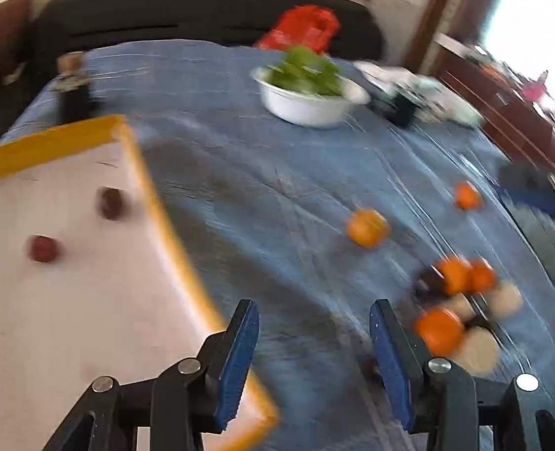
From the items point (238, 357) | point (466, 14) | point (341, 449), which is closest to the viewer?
point (238, 357)

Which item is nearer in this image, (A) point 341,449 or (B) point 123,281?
(A) point 341,449

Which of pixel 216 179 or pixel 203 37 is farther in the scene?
pixel 203 37

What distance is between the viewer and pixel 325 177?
1.057ft

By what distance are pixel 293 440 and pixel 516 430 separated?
0.143 metres

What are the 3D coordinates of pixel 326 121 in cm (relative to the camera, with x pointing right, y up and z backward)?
(6.2, 13.8, -38.1)

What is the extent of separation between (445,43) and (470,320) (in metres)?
1.462

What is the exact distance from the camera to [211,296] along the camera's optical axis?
21.1 centimetres

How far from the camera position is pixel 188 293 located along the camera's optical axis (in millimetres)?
202

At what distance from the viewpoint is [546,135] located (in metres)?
0.723

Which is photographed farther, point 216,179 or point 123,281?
point 216,179

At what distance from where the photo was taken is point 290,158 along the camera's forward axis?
33.3 cm

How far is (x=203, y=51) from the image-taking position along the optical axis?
0.542 metres

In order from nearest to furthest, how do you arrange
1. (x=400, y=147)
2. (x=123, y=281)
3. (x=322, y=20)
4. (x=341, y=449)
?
(x=341, y=449)
(x=123, y=281)
(x=400, y=147)
(x=322, y=20)

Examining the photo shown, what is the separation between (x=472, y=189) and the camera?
33.0 centimetres

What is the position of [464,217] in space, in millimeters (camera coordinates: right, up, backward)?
(233, 11, -328)

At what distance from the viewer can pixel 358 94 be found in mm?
383

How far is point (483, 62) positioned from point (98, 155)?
1430 mm

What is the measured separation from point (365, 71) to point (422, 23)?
1.254 m

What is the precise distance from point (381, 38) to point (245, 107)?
1.425 metres

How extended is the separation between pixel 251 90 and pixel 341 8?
1253mm

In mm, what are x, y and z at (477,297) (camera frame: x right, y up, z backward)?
(193, -71, -244)

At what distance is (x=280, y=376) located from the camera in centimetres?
17.9
